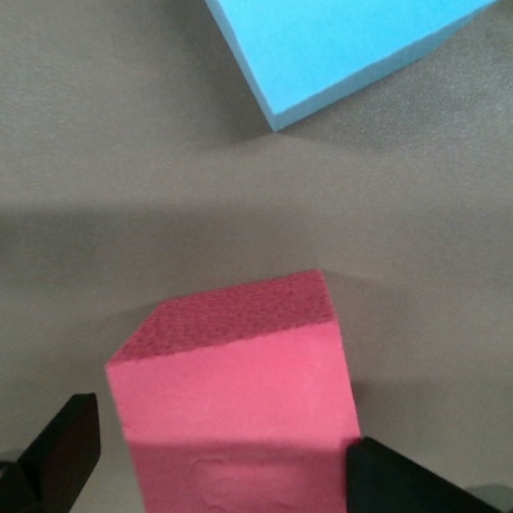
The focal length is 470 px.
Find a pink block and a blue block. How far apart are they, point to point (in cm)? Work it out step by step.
Pink block: pixel (230, 384), depth ≈ 11.6 cm
Blue block: pixel (319, 15), depth ≈ 10.5 cm
Difference in the image plane ≈ 8.8 cm
Depth difference = 11.6 - 10.5 = 1.1 cm
Total distance = √(difference in the image plane² + depth difference²) = √(8.8² + 1.1²) = 8.9 cm
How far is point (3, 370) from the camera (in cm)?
18.0
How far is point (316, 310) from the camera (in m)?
0.125
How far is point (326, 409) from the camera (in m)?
0.116
